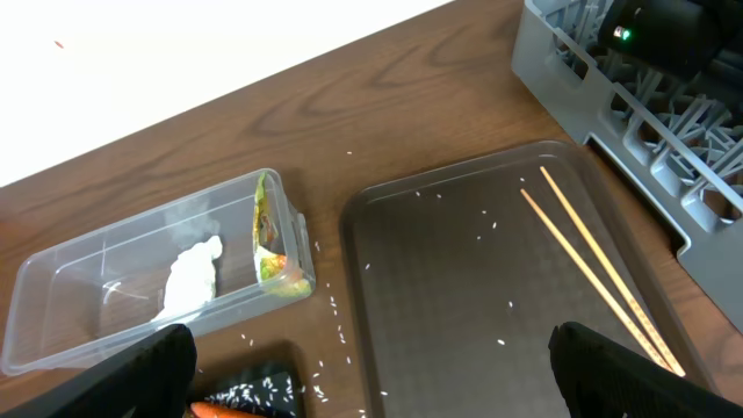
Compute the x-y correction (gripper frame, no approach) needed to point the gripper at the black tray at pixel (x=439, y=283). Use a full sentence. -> Aligning the claw with the black tray at pixel (x=439, y=283) in the end effector's frame takes 7.1 cm right and 18.1 cm down.
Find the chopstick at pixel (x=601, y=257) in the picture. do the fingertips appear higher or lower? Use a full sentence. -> In the picture, the fingertips appear lower than the chopstick at pixel (x=601, y=257).
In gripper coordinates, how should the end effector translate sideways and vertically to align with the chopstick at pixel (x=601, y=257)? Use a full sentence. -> The sideways and vertical offset from the gripper's axis to the chopstick at pixel (x=601, y=257) is 23.4 cm right and 14.2 cm down.
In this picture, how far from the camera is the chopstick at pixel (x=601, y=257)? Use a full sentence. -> The depth of the chopstick at pixel (x=601, y=257) is 38.6 cm.
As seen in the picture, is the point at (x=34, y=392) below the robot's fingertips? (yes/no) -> Yes.
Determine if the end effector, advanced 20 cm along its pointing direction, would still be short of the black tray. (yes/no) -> Yes.
